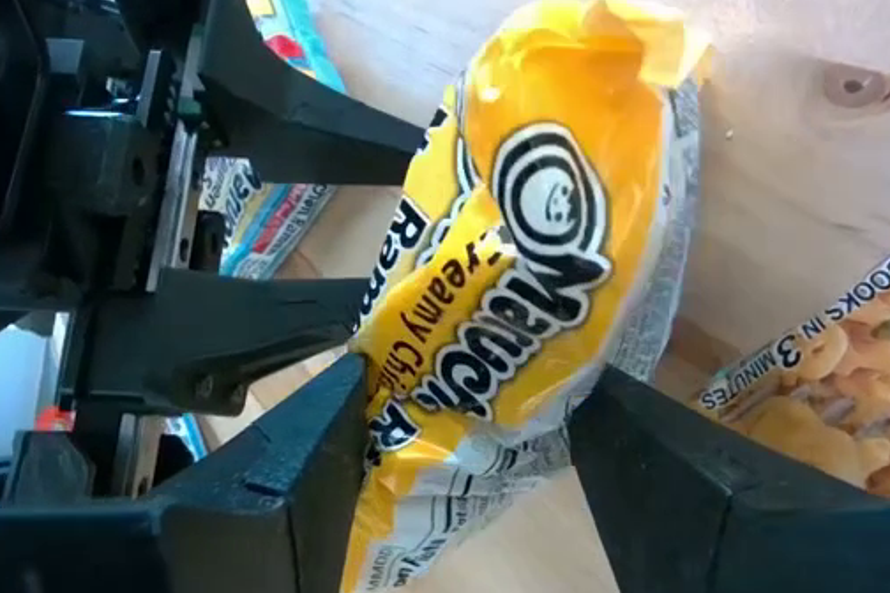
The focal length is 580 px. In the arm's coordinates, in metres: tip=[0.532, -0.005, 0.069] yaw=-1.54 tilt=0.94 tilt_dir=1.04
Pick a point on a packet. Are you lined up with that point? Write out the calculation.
Packet: pixel (525, 283)
Spot straight below the gripper: (480, 385)
Error right in the picture ≈ 0.027 m
Error up in the picture ≈ 0.016 m
Picture right, in the arm's axes = (cos(yaw), sin(yaw)) = (cos(-1.54), sin(-1.54)) = (0.031, -1.000)
Picture up, in the arm's axes = (-sin(yaw), cos(yaw)) = (1.000, 0.031)
Move = error right × picture right + error up × picture up = 0.027 × (0.031, -1.000) + 0.016 × (1.000, 0.031) = (0.017, -0.027) m
Target = tip + move = (0.532, -0.005) + (0.017, -0.027) = (0.549, -0.032) m
Length of the move = √(0.017² + (-0.027)²) = 0.032 m
Lined up (within 0.02 m)? 0.032 ≥ 0.02, so no
